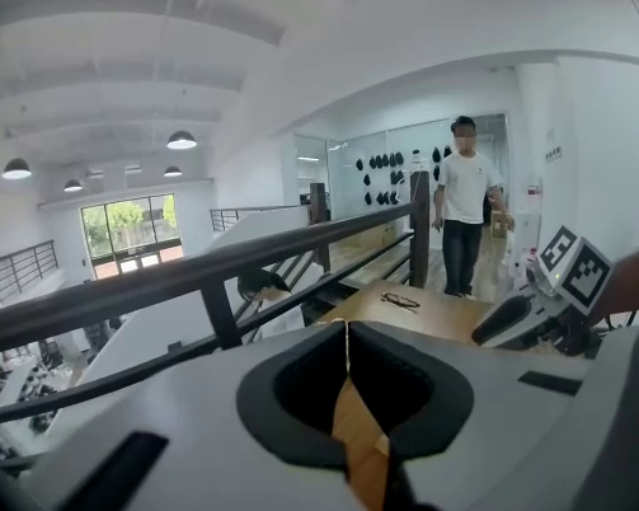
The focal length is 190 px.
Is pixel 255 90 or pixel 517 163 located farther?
pixel 255 90

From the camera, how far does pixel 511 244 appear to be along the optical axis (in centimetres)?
193.3

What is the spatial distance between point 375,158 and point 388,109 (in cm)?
101.4

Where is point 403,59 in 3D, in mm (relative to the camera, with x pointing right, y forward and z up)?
(690, 1059, 1709)

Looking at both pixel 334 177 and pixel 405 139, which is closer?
pixel 405 139

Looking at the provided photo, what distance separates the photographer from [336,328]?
102 mm

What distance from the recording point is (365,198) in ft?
13.16

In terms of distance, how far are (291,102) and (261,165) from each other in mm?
1508

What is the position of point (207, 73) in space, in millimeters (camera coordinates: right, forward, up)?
(-2244, 2432, 3282)

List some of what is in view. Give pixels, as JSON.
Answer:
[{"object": "person", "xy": [461, 218]}]

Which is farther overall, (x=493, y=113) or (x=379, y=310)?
(x=493, y=113)

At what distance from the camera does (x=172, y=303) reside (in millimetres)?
1469

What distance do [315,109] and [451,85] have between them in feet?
7.92

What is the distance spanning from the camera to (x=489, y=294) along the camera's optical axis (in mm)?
1617

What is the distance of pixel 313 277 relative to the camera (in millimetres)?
2641

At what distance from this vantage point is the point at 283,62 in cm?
209.1

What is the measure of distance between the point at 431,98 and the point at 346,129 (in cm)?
193.1

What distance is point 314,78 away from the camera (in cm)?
181.1
